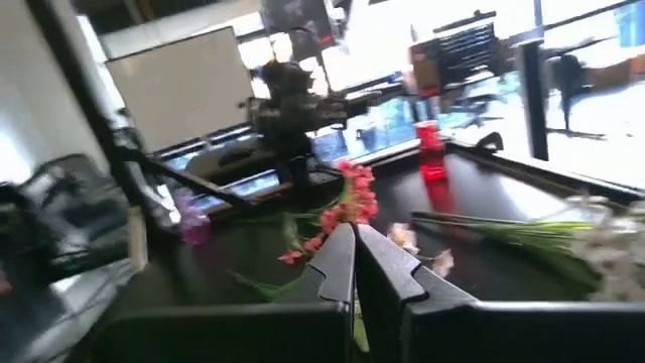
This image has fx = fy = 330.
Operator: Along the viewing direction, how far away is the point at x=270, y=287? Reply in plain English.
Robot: Looks like 0.450 metres.
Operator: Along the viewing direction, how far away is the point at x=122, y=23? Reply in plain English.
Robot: Looks like 2.924 metres.
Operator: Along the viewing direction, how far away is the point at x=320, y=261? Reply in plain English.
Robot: Looks like 0.076 metres.
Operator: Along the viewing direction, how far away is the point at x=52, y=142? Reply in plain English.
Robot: Looks like 3.102 metres.
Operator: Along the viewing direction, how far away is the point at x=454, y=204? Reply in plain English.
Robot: Looks like 0.533 metres.
